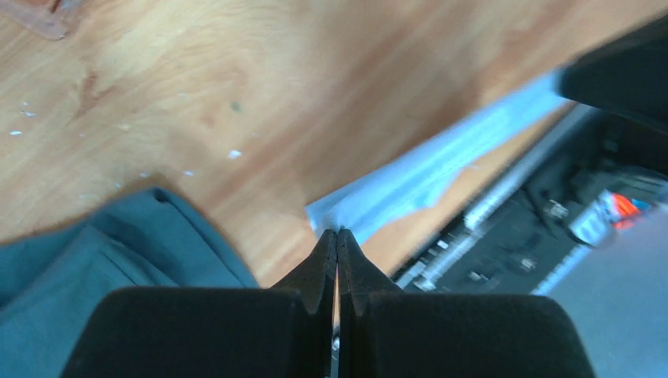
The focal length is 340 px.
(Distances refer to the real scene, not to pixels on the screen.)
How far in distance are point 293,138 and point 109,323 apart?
0.170 metres

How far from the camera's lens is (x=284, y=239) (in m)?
0.214

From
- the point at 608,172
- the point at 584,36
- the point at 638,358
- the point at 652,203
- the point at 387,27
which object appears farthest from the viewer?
the point at 638,358

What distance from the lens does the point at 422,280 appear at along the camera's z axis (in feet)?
0.860

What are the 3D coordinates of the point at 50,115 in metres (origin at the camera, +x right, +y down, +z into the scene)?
(-0.135, -0.036, 0.157)

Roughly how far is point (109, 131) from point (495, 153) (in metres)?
0.242

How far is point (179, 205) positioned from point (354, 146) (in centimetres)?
10.5

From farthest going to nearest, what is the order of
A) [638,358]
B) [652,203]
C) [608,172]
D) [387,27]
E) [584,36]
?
[638,358] → [652,203] → [608,172] → [584,36] → [387,27]

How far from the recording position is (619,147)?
25.9 cm

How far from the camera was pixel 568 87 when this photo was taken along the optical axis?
130mm

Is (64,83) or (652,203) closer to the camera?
(64,83)

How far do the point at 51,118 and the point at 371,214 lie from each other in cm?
15.6

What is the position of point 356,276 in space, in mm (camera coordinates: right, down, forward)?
(4, 22, 90)

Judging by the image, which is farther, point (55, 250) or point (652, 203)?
point (652, 203)

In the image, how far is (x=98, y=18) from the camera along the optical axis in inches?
5.97

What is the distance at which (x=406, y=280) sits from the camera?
0.257 meters

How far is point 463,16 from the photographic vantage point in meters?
0.208

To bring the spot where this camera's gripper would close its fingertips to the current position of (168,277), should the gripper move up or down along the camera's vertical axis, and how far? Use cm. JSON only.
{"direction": "down", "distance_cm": 2.8}

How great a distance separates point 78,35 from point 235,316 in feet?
0.592

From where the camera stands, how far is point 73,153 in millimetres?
164

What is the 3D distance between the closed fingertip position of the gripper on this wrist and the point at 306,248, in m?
0.076

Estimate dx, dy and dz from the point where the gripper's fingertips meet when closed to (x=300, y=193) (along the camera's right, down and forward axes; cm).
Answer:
(-2.3, -1.8, 5.8)

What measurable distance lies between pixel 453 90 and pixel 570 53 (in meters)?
0.101

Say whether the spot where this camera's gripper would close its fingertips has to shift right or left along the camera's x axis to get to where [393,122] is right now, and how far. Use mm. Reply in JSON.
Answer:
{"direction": "right", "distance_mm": 34}

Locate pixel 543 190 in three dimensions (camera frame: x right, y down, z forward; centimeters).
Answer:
(16.1, -0.1, 26.7)

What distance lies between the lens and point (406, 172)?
0.159 metres

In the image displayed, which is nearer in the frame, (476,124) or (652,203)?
(476,124)
